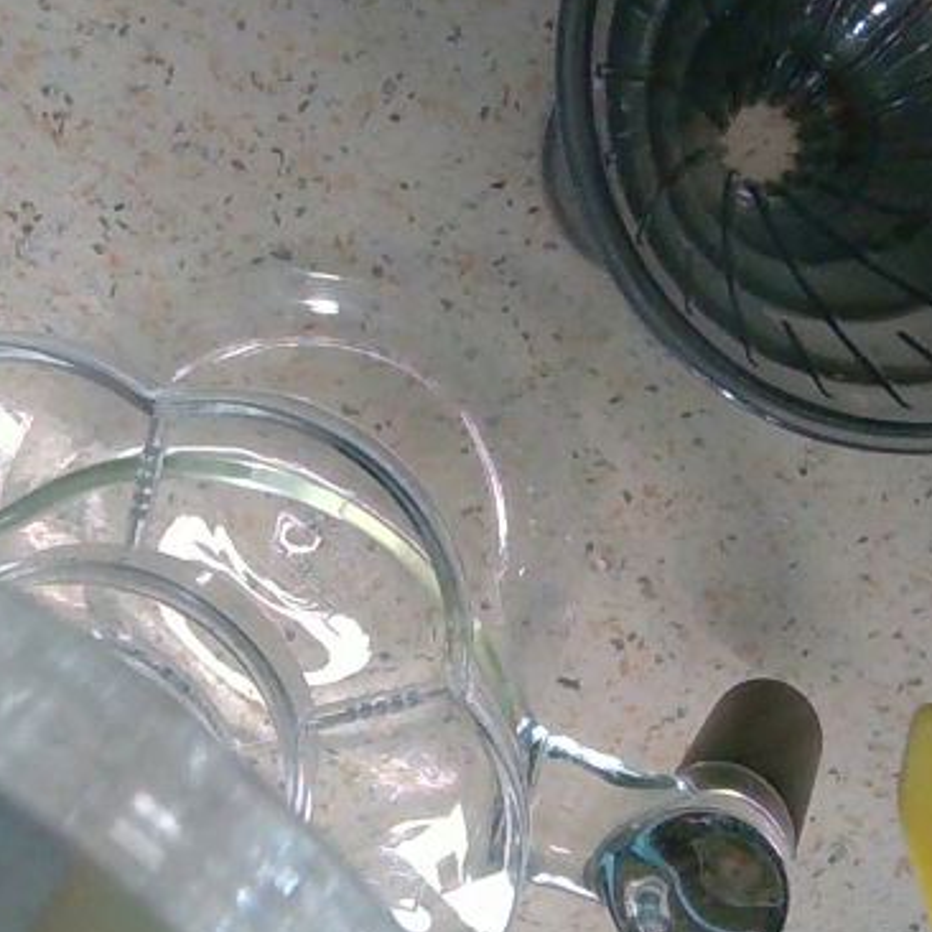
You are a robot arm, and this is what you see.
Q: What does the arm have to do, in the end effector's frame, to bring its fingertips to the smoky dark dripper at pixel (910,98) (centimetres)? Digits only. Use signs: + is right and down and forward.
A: (+7.6, -3.8, +12.7)
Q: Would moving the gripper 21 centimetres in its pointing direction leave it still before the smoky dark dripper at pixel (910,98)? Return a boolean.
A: False
